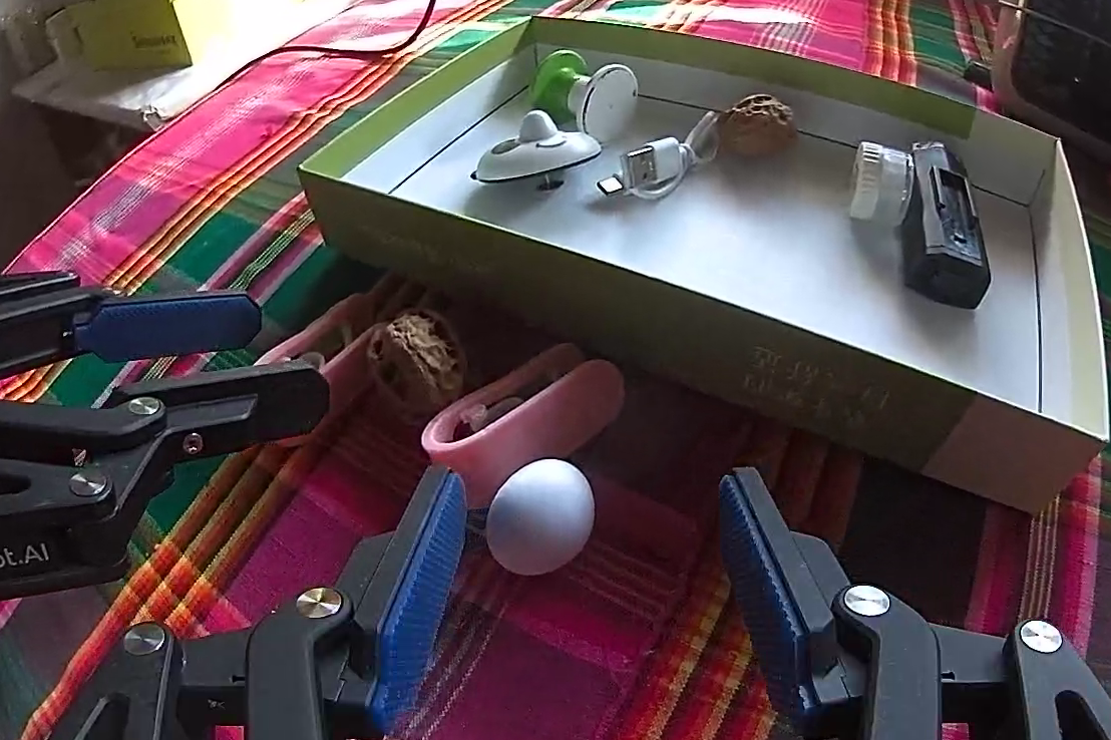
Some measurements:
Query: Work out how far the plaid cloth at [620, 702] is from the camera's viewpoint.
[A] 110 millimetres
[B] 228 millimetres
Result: A
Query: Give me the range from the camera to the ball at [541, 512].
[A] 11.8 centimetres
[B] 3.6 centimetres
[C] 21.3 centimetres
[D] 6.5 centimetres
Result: A
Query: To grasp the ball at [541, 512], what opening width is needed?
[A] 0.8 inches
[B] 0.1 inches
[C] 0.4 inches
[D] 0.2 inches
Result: A
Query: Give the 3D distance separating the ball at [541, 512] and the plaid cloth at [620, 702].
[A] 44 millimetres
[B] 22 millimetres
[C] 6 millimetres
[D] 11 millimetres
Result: A
